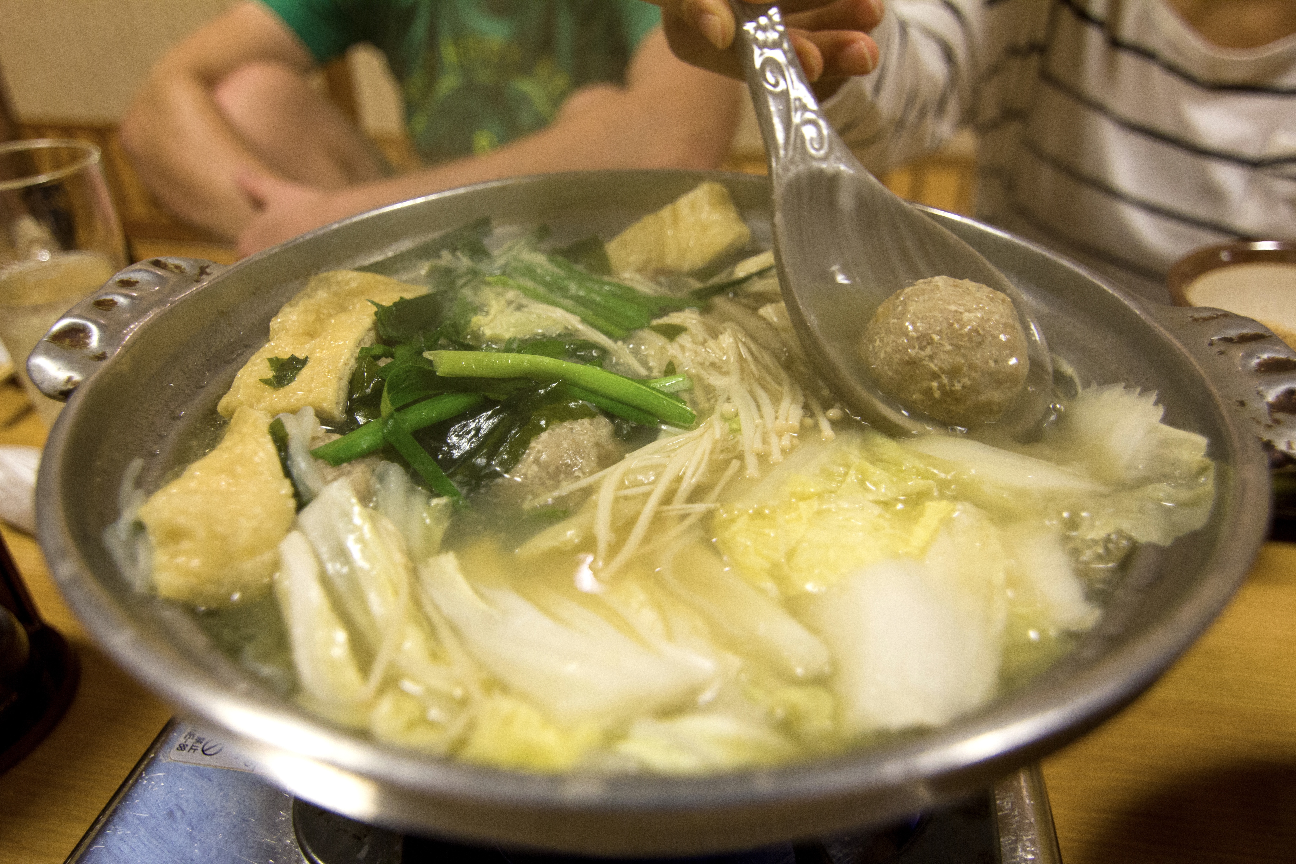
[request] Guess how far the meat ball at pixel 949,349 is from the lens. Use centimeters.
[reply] 24.4 centimeters
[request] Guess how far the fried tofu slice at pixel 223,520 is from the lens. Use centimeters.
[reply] 20.7 centimeters
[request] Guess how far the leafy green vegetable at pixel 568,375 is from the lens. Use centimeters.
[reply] 26.8 centimeters
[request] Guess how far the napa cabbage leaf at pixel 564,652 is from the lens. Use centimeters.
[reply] 19.6 centimeters
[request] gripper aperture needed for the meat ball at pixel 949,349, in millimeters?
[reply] 38 millimeters
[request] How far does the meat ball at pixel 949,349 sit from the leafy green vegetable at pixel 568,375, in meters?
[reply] 0.108 meters
